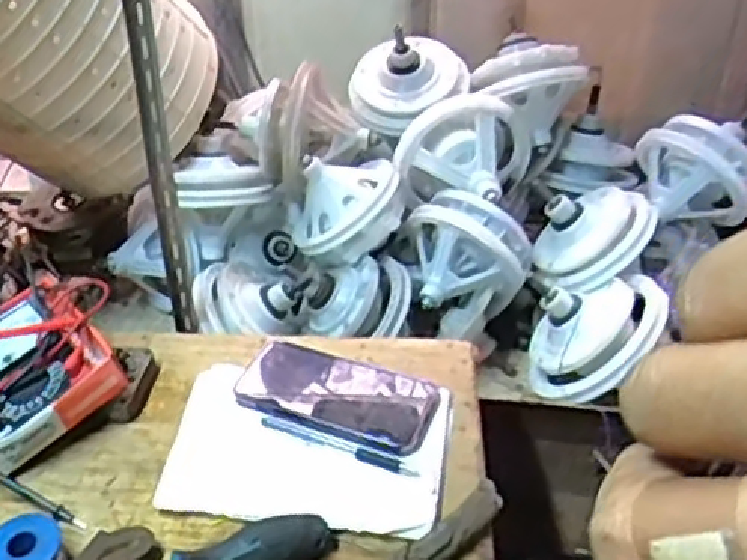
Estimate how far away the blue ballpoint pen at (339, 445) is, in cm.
70.6
